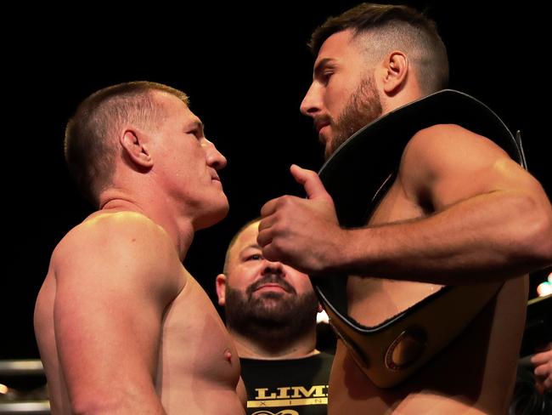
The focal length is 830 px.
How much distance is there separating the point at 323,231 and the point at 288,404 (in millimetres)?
1477

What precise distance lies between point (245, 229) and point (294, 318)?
1.39 ft

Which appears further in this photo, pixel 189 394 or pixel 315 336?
pixel 315 336

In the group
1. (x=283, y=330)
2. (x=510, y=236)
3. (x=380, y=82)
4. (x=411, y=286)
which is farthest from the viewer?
(x=283, y=330)

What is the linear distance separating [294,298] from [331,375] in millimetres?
1222

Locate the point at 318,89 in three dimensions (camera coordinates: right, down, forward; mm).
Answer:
(91, -255, 1797)

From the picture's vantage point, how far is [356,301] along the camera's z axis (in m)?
1.46

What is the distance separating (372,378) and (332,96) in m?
0.64

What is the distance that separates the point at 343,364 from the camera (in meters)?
1.53

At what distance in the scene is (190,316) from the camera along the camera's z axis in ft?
4.73

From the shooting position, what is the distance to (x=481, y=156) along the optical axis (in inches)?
49.8

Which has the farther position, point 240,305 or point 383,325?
point 240,305

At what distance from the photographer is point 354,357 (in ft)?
4.46

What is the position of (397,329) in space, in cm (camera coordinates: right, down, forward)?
(18, 18, 125)

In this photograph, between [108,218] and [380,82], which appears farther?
[380,82]

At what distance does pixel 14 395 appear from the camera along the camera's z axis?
2.58 meters

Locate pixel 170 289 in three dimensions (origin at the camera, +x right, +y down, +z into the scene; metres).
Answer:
(-0.18, 0.14, 1.39)

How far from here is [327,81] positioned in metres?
1.80

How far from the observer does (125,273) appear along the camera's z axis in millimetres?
1301

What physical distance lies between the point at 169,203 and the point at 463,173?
66 cm

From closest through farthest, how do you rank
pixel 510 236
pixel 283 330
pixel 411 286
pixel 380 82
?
1. pixel 510 236
2. pixel 411 286
3. pixel 380 82
4. pixel 283 330

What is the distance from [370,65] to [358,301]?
556 millimetres

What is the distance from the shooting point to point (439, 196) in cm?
128
